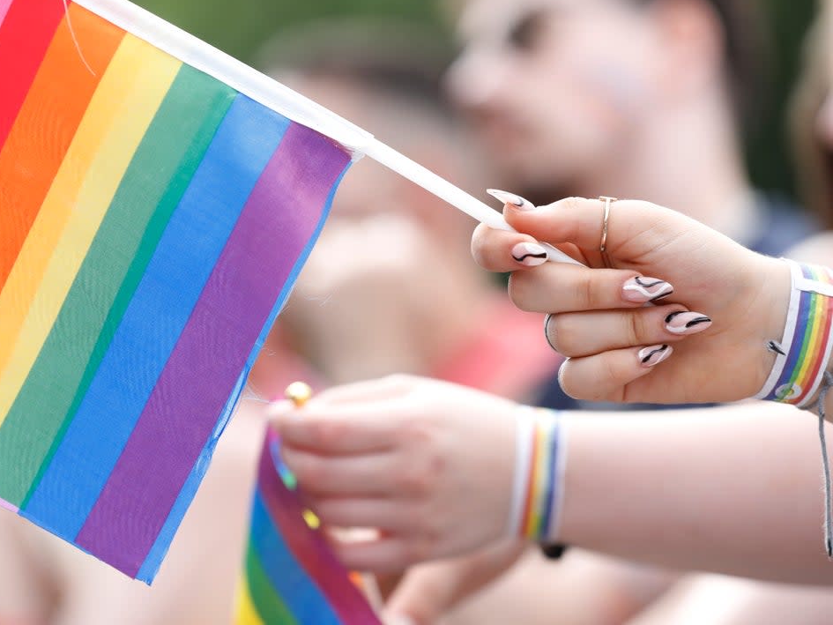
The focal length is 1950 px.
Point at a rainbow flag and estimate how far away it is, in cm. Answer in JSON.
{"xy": [84, 260], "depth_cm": 81.0}
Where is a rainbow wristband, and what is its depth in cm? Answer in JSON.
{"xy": [538, 475], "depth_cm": 86.3}
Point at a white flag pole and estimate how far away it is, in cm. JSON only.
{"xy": [245, 82], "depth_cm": 79.9}
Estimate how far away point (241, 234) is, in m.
0.81
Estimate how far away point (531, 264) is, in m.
0.75
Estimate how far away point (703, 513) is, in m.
0.84
